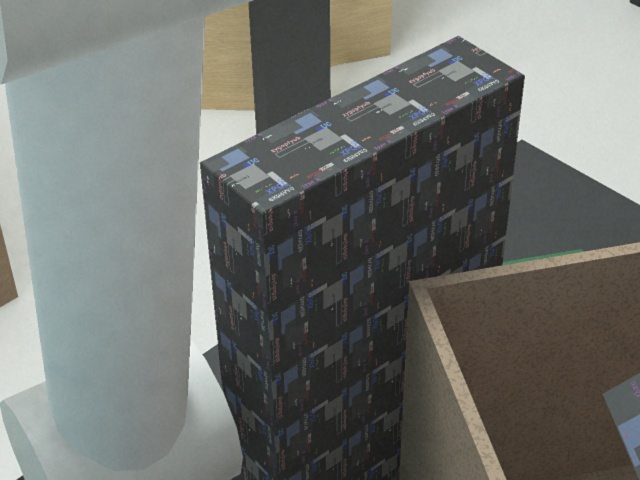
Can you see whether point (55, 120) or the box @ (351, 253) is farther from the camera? the box @ (351, 253)
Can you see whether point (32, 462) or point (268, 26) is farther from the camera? point (268, 26)
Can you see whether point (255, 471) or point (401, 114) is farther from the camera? point (255, 471)
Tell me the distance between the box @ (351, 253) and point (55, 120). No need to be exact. 268 mm
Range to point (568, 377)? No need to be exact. 810 mm
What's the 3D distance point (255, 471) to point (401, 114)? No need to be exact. 267 mm
